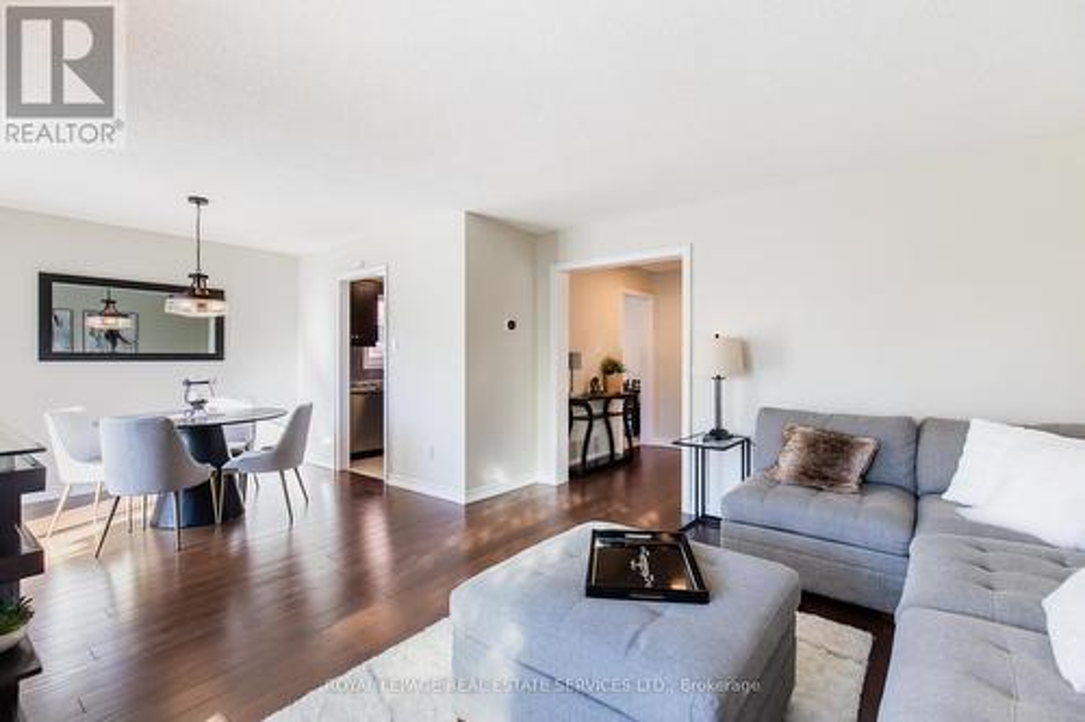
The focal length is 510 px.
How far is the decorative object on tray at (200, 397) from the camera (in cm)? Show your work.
Edge pixels: (198, 378), (198, 412)
Actual span ~ 27.8 cm
Span in pixels = 412 - 378 = 34 px
Distance = focal length * actual span / span in pixels = 510 * 27.8 / 34 = 417.0 cm
